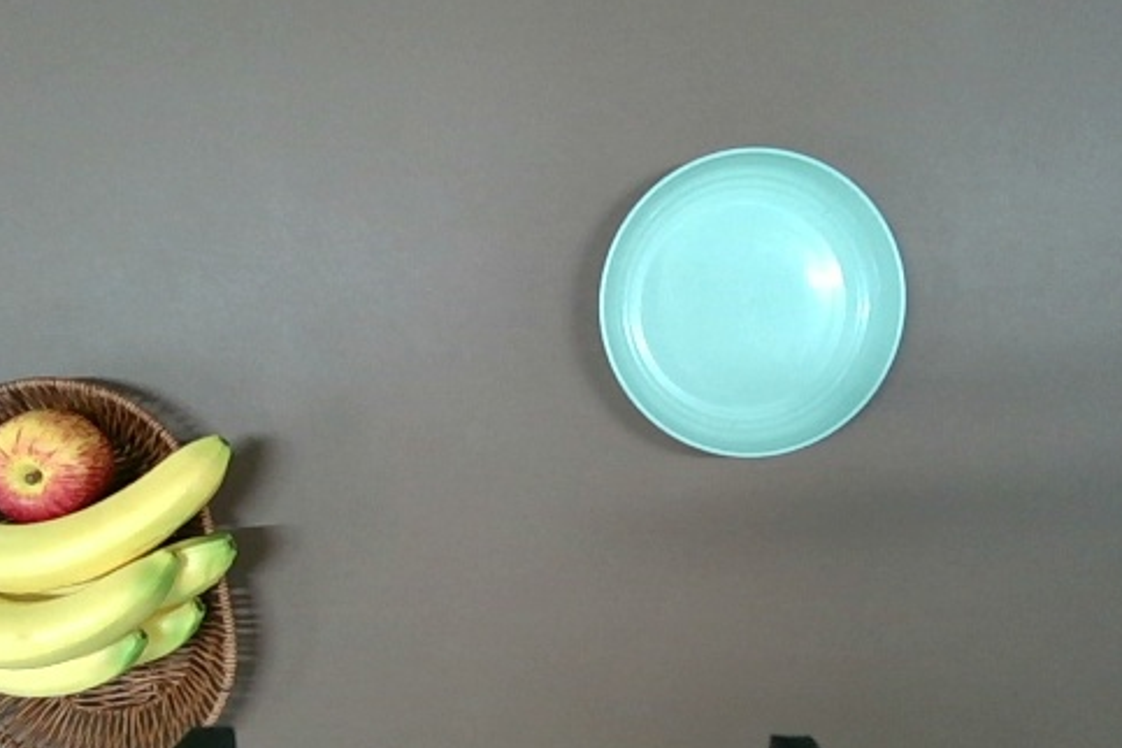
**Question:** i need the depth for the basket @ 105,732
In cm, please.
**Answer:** 63.3

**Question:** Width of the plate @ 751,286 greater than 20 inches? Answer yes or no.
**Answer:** no

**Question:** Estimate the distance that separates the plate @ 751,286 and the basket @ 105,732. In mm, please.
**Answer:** 546

